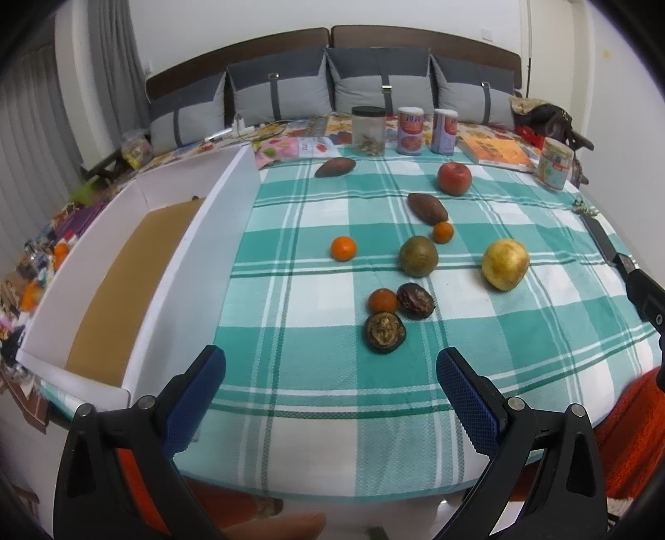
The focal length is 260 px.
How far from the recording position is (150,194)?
479 mm

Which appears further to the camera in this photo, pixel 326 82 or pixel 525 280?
pixel 326 82

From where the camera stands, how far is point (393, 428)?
0.625ft

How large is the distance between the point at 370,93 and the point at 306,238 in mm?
1165

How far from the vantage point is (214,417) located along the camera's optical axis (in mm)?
206

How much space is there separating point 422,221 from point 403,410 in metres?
0.284

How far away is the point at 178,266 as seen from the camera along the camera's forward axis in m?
0.209

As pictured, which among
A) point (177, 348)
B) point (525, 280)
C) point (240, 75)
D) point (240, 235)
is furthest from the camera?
point (240, 75)

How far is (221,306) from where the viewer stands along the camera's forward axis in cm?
29.8

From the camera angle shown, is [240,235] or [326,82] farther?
[326,82]

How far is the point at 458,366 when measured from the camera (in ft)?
0.289

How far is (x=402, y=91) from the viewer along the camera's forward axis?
1.060 m

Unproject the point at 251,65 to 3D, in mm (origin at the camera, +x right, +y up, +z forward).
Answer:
(-432, 1163, 1016)

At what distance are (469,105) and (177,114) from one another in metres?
1.676

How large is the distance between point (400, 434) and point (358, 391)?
5.8 cm

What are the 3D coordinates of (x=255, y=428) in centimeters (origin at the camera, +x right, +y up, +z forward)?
(-6.8, -14.1, 19.9)

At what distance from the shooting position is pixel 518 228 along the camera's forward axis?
13.91 inches
